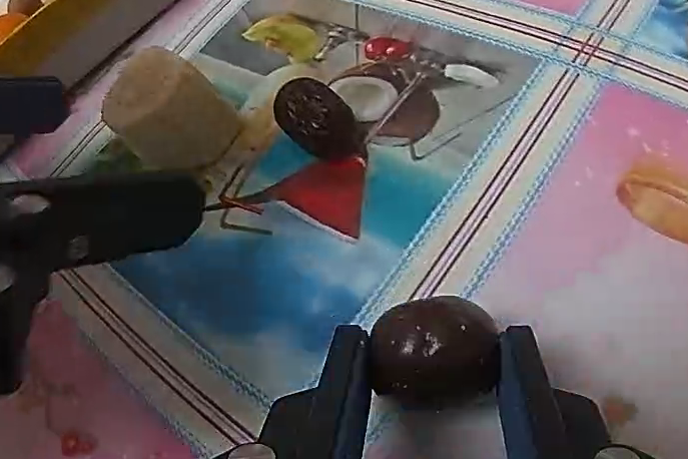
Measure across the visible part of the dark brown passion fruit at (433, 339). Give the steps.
True span ≈ 2.1 cm
Opposite edges: (432, 297), (437, 405)
Span in pixels = √((437 - 432)² + (405 - 297)²) = 108 px
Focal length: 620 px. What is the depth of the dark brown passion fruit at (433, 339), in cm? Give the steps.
Distance from the camera = focal length × true span / span in pixels = 620 × 2.1 / 108 = 12.1 cm
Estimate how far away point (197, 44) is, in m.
0.225
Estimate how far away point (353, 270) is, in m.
0.155
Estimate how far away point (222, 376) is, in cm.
14.2
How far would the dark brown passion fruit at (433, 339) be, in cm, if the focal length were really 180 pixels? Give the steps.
Distance from the camera = focal length × true span / span in pixels = 180 × 2.1 / 108 = 3.5 cm
